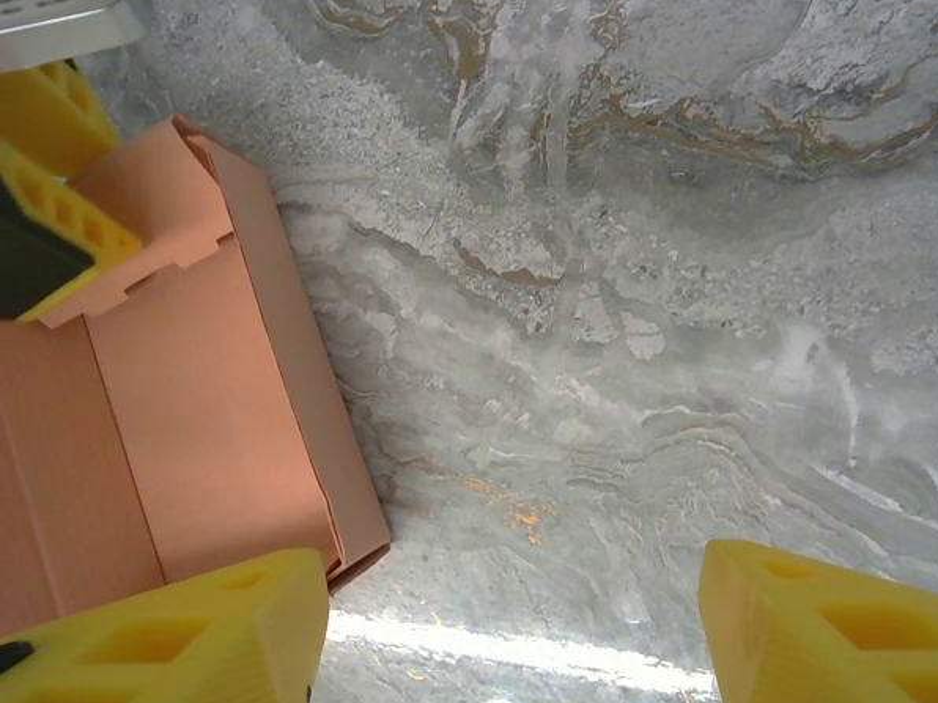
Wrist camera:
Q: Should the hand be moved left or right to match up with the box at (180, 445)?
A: left
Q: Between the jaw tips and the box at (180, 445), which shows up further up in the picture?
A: the box at (180, 445)
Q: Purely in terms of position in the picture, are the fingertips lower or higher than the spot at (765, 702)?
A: higher
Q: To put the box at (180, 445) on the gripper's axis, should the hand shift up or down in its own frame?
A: down
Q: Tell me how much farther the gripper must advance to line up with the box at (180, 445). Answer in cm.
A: 12.7 cm
